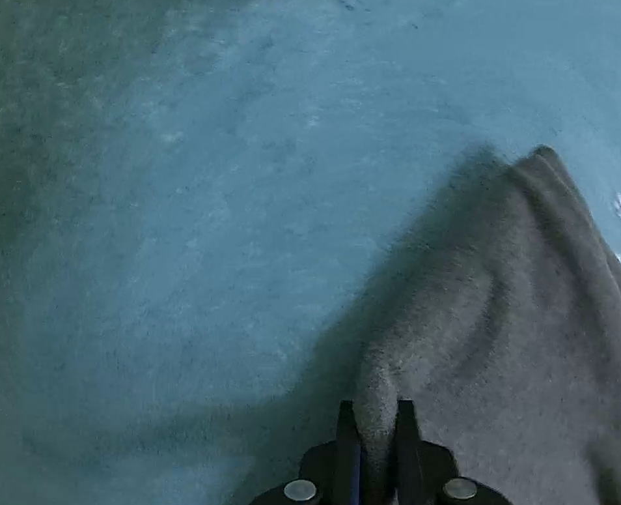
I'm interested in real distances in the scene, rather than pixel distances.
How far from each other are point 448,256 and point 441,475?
0.068m

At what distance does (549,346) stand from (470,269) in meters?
0.058

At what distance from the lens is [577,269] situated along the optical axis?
133 millimetres

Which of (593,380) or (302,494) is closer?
(302,494)

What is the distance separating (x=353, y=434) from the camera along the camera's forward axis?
94 mm

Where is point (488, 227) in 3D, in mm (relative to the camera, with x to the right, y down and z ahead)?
(58, -9, 121)

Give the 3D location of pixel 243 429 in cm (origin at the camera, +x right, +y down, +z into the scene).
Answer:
(-2.1, 5.1, 10.8)

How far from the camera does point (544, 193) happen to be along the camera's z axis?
126mm

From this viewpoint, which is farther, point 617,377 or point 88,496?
point 617,377

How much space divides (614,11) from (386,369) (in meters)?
0.266

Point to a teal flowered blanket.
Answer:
(176,156)

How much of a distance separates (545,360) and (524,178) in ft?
0.234

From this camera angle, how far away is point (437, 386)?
0.377 feet

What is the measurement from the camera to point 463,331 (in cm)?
11.6

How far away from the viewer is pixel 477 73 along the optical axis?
0.388 feet

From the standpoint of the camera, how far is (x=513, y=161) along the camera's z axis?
0.130 metres

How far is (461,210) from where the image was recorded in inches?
4.97

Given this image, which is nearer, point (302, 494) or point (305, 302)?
point (302, 494)
